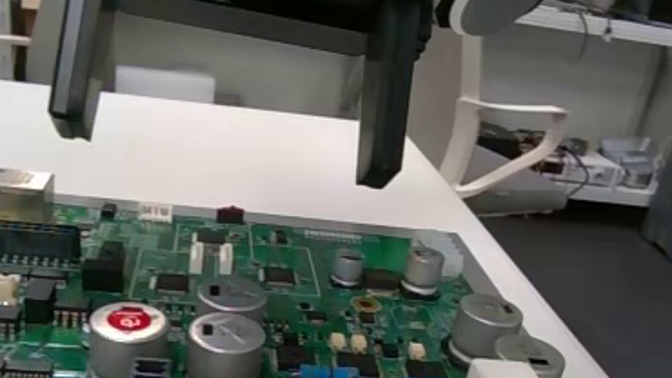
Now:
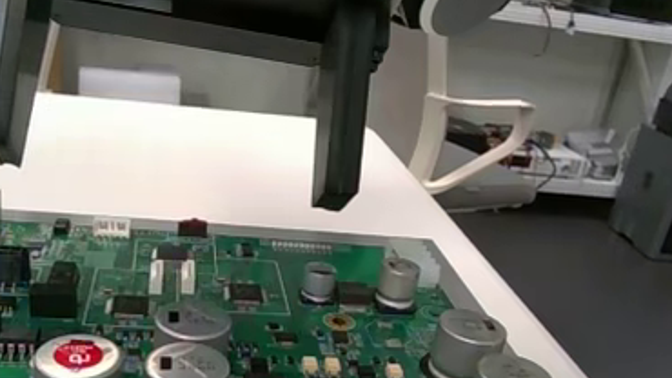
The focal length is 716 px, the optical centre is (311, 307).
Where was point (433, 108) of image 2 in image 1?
[465, 112]
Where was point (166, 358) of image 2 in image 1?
[207, 325]
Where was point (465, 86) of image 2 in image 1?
[499, 91]
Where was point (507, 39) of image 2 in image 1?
[543, 44]
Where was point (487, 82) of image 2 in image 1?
[521, 88]
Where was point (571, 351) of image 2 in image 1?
[598, 360]
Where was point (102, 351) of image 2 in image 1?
[150, 317]
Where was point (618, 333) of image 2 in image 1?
[647, 343]
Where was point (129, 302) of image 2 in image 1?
[172, 280]
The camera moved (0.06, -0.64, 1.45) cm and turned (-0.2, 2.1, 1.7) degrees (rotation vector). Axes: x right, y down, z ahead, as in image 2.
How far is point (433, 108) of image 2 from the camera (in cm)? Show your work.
In image 1: (465, 112)
Lens distortion: small
With the camera's turn undone = (465, 112) rotated by (0.2, -2.1, -1.7) degrees = (432, 107)
Disparity in x = 432 - 433 = -1 px, too small to triangulate
Estimated depth ~ 155.0 cm
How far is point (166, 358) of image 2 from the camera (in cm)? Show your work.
In image 1: (207, 325)
Lens distortion: small
With the camera's turn undone = (207, 325) rotated by (0.2, -2.1, -1.7) degrees = (181, 326)
Disparity in y = 326 - 358 = -32 px
Pixels from centre = 326 - 307 = 19 px
Depth = (focal length * move down - pixels from centre * move ahead) / disparity = (716 * (-0.64) - 19 * 1.45) / (-32) = (-458.24 - 27.55) / (-32) = -485.79 / (-32) = 15.2 cm
